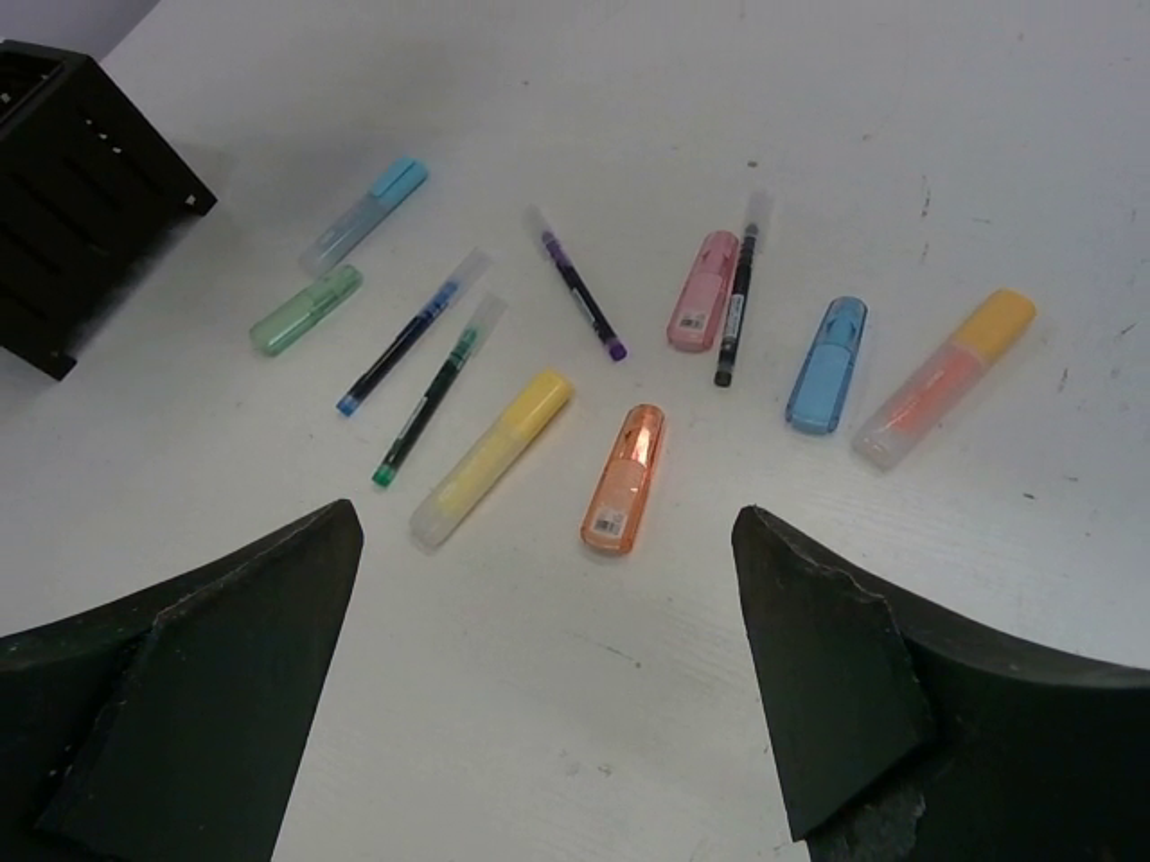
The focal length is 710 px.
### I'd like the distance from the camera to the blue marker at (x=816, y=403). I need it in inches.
Approximately 14.3 inches

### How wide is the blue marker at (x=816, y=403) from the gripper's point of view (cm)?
Approximately 2.4 centimeters

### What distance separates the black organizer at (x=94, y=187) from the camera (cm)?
Approximately 49.4 centimeters

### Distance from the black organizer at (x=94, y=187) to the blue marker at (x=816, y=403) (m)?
Approximately 0.510 meters

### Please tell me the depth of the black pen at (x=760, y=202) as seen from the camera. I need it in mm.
Approximately 447 millimeters

